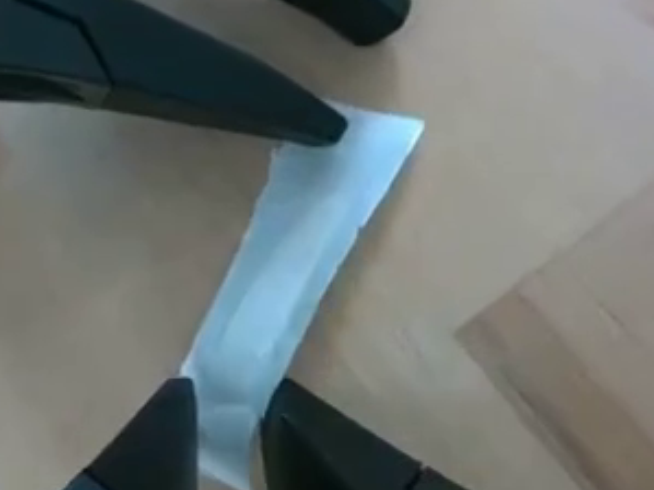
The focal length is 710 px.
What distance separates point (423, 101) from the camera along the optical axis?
0.352ft

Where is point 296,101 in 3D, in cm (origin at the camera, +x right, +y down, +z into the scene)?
(-0.5, -1.9, 9.9)

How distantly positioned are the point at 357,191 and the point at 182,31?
0.035 meters

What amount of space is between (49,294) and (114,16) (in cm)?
6.1

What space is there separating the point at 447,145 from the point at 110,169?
58 millimetres

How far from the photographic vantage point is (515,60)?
0.104 m

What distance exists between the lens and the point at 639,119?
0.320ft

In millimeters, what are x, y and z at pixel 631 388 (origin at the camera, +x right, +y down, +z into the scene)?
(35, 17, 93)

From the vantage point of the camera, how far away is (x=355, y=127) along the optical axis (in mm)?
110

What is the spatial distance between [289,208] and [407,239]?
0.73 inches

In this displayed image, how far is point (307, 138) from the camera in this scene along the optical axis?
10.4 cm

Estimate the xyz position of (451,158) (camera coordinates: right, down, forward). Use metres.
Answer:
(0.016, -0.012, 0.104)

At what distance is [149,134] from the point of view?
0.403ft

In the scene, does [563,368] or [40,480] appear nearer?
[563,368]

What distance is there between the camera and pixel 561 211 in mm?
99

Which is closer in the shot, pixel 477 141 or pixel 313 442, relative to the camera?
pixel 313 442

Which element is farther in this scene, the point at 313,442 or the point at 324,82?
the point at 324,82

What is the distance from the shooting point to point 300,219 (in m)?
0.110

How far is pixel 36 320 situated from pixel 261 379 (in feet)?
0.157

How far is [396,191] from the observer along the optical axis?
0.349 ft
